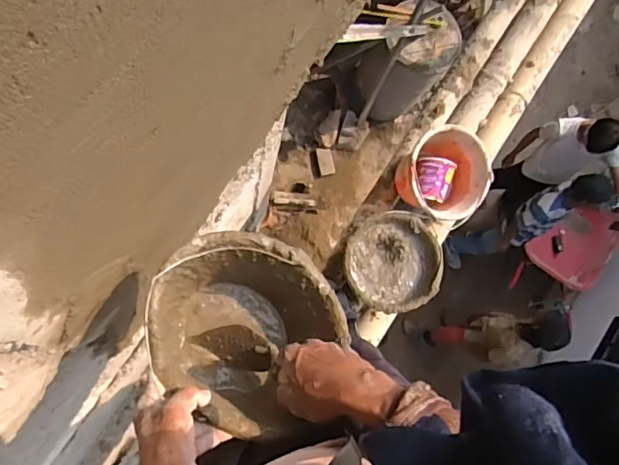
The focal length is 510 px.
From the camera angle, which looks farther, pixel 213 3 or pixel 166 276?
pixel 166 276

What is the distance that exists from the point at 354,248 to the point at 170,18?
39.36 inches

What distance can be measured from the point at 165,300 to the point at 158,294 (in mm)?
28

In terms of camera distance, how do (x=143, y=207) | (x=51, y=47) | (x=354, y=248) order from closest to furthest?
(x=51, y=47)
(x=143, y=207)
(x=354, y=248)

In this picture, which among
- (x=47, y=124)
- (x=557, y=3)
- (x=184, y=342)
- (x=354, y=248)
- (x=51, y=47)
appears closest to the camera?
(x=51, y=47)

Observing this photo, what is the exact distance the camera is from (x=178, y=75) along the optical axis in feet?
1.528

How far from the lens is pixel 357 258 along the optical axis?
4.401ft

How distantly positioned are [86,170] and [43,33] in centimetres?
16.0

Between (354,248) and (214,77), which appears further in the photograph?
(354,248)

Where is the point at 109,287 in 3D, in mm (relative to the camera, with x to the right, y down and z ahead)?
(-268, 74, 656)

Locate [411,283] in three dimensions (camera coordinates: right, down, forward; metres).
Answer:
(0.255, 0.136, 1.347)

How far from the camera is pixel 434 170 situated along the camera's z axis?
1.448 metres

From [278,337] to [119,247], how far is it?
0.877 feet

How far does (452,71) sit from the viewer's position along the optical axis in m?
1.599

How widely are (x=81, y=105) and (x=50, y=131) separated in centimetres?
3.2

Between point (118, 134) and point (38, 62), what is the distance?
0.148 meters

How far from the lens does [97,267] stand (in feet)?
1.905

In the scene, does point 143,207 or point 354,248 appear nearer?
point 143,207

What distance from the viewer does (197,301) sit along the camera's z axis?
2.447ft

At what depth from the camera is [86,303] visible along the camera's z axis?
0.604 meters

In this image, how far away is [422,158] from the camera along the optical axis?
4.770 feet

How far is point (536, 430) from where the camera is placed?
0.612 feet

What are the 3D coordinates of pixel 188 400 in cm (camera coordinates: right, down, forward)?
(-13.0, 17.9, 52.3)
